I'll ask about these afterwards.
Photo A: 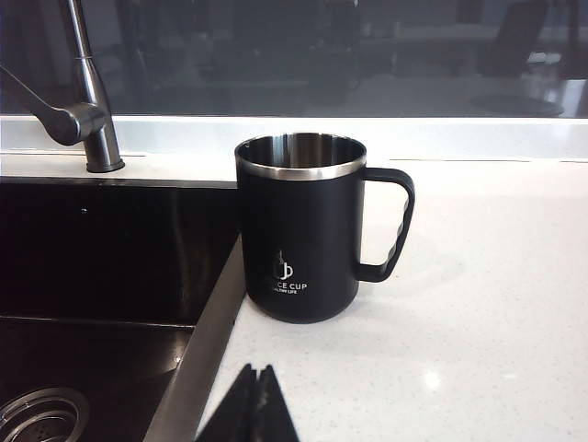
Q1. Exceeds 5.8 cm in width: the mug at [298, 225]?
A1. Yes

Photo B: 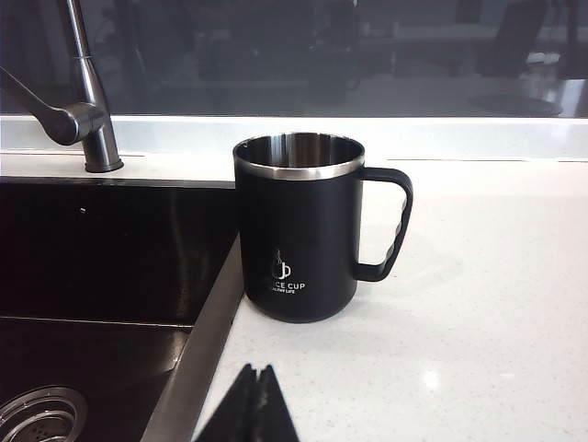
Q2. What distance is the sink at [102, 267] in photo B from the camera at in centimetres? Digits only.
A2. 54

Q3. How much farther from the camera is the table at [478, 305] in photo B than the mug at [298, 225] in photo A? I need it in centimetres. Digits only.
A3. 6

